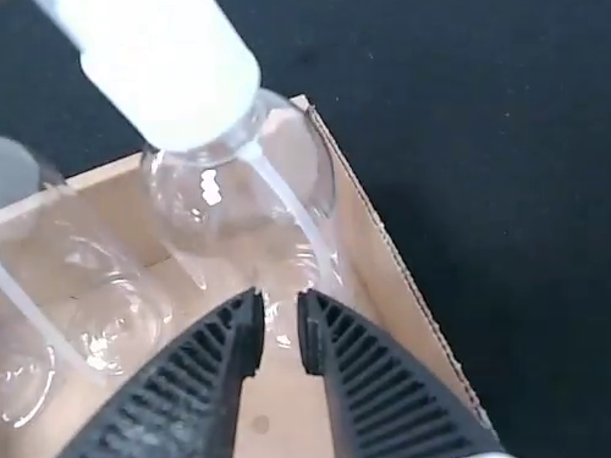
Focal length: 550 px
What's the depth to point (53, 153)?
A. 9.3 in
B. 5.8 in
A

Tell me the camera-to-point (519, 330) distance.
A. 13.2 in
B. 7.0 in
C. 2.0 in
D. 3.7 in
B

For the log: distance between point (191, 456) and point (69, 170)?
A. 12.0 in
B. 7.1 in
B

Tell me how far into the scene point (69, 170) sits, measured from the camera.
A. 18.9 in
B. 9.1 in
B

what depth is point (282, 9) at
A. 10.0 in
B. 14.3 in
A

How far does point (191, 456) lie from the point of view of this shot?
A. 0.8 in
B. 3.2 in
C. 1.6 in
B

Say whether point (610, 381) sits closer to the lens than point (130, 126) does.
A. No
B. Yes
B

